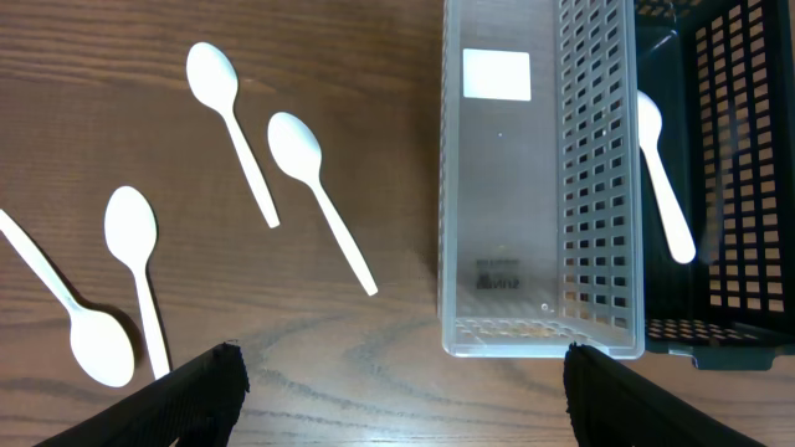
(1) hand lined up w/ the white spoon at (291,138) to within 2 in? Write 1 for yes and 0 for no.
Solution: 0
(2) Along the approach direction, how far is the white spoon at (291,138) past the fingertips?
Solution: 10 in
(3) need to line the fingers up with the black basket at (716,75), which way, left or right?
Solution: right
(4) From the camera, how far is the black basket?
Solution: 13 in
